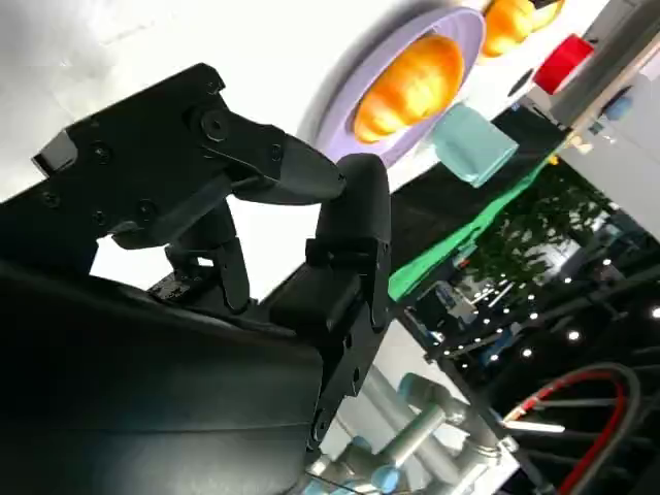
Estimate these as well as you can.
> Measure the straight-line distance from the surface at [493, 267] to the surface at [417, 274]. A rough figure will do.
3810 millimetres
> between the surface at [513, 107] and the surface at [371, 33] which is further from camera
the surface at [513, 107]
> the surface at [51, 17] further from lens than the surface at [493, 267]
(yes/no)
no
